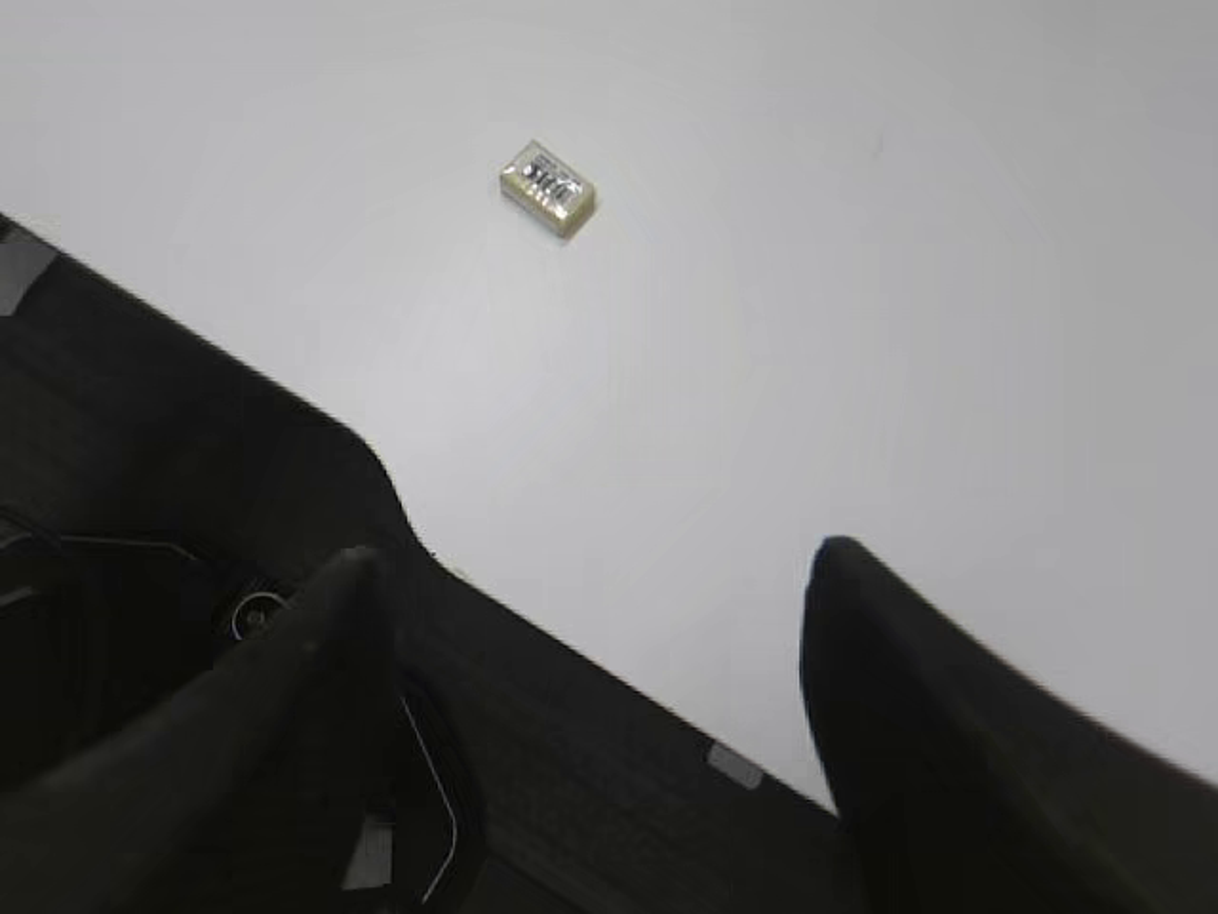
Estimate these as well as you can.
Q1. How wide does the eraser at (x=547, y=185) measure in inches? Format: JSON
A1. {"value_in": 0.9}

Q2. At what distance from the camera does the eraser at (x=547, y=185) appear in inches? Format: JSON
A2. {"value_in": 13.8}

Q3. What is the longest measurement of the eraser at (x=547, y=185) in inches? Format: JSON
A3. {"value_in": 1.4}

